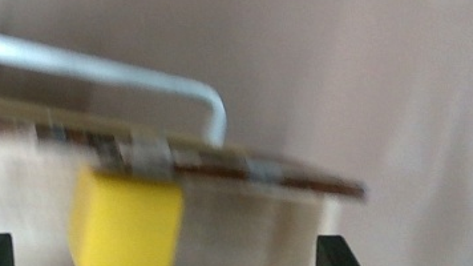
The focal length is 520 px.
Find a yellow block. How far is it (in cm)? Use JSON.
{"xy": [129, 222], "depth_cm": 27.2}
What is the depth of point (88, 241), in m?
0.267
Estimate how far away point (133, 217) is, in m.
0.272
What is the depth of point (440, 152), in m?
0.543
